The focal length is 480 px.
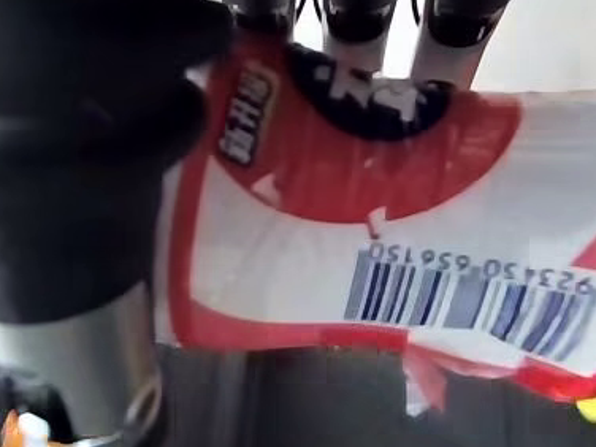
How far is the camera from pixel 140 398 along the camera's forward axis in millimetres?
78

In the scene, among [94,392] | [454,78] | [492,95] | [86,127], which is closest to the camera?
[86,127]

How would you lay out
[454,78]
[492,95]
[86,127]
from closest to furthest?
[86,127] → [492,95] → [454,78]

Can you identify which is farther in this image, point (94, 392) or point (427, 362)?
point (427, 362)

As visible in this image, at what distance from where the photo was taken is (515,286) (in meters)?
0.09

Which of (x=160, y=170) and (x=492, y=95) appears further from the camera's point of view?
(x=492, y=95)

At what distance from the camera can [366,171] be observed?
8.7 centimetres

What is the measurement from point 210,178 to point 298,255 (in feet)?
0.07

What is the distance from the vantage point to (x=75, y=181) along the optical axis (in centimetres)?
5.2

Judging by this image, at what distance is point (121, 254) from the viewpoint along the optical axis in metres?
0.06

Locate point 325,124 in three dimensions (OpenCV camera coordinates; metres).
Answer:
(0.005, -0.018, 0.088)

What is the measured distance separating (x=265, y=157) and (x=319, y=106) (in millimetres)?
15

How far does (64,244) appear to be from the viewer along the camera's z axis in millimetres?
56

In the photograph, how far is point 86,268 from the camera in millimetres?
60

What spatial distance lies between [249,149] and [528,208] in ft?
0.16

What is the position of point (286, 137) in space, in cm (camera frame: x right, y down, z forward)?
(-0.2, -1.6, 8.6)

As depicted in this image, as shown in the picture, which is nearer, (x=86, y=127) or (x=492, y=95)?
(x=86, y=127)

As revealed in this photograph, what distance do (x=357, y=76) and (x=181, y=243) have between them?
4.4 centimetres

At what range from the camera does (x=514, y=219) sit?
87 millimetres

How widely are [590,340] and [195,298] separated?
7.1 centimetres

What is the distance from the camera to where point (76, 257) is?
58 millimetres

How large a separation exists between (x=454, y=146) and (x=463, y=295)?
1.06 inches

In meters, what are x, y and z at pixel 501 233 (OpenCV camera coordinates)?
(0.035, 0.002, 0.087)
